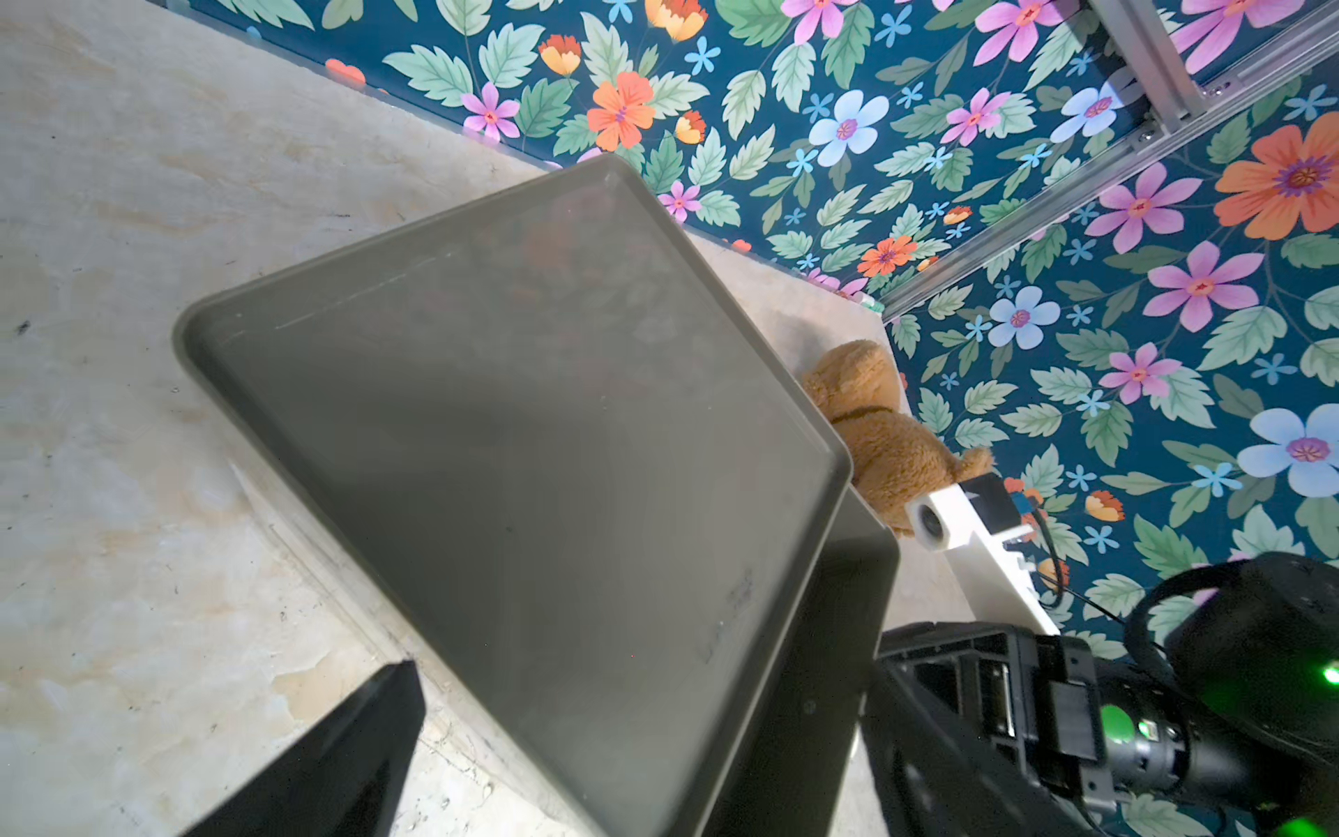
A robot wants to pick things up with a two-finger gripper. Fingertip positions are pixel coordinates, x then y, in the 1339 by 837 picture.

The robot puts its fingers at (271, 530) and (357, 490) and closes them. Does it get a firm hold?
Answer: Yes

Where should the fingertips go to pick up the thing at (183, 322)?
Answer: [[165, 525], [385, 443]]

